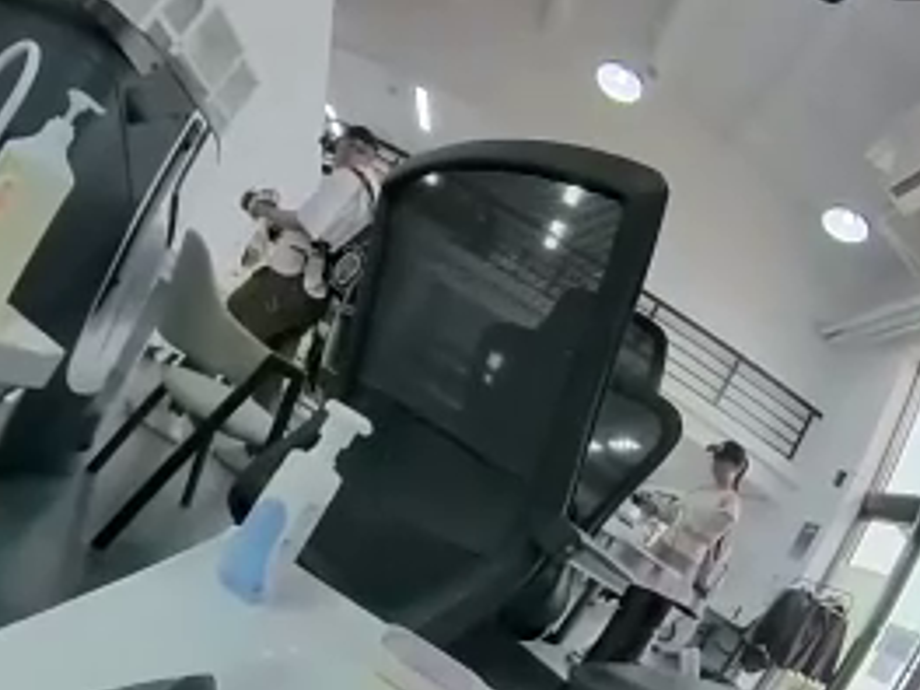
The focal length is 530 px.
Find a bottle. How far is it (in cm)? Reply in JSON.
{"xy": [306, 488], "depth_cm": 38.5}
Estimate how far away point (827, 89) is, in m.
3.889
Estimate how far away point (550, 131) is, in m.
6.090
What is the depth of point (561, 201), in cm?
49.3
